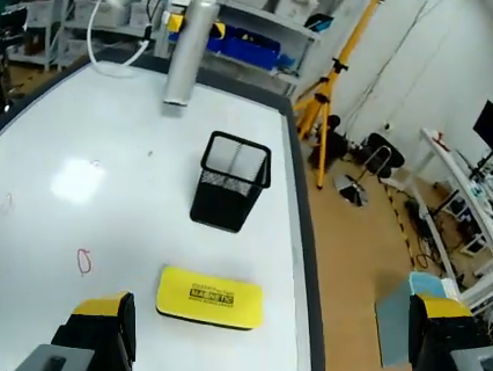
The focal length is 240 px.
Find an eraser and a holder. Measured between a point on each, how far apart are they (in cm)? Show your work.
Eraser: at (207, 297), depth ≈ 22.4 cm
Holder: at (233, 179), depth ≈ 25.5 cm
Difference across the image ≈ 12.2 cm
Depth difference = 25.5 − 22.4 = 3.1 cm
Total distance = √(difference across the image² + depth difference²) = √(12.2² + 3.1²) = 12.6 cm
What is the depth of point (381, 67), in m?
2.14
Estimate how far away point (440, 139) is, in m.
1.91
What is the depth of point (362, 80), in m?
2.25
